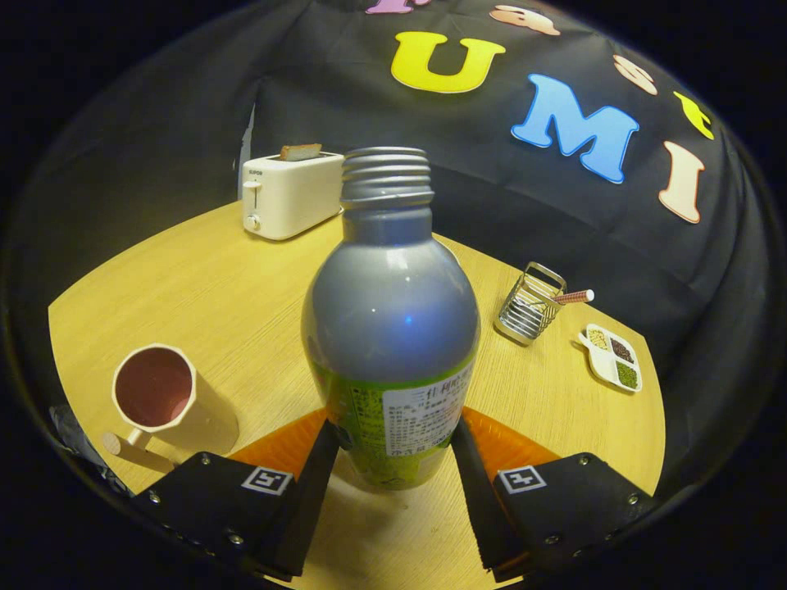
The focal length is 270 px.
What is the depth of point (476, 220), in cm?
71.1
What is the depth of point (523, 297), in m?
0.417
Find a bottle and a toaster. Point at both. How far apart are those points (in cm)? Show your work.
Bottle: pixel (389, 318), depth ≈ 7.1 cm
Toaster: pixel (291, 189), depth ≈ 42.2 cm
Offset in the image plane ≈ 31.6 cm
Depth offset = 42.2 - 7.1 = 35.1 cm
Total distance = sqrt(offset in the image plane^2 + depth offset^2) = sqrt(31.6^2 + 35.1^2) = 47.2 cm
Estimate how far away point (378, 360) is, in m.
0.072
